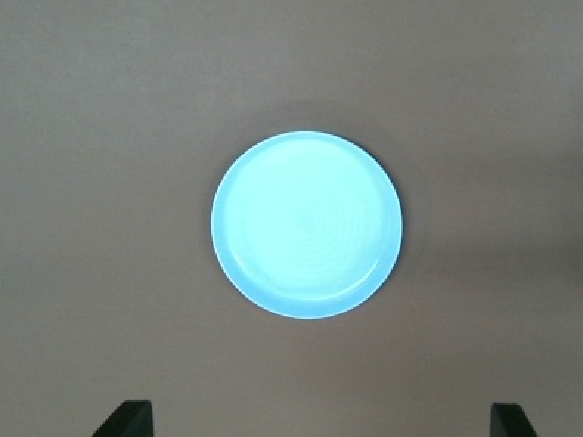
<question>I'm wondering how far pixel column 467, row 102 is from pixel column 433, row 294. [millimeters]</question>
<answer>I'd say 195mm.</answer>
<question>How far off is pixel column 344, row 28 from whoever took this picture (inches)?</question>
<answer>It's about 21.1in away.</answer>
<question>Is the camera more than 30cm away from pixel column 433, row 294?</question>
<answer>Yes.</answer>
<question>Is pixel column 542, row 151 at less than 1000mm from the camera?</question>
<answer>Yes.</answer>
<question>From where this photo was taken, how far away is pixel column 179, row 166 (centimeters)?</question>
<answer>That's 58.1cm.</answer>
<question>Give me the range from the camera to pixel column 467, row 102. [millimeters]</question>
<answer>Its depth is about 534mm.</answer>
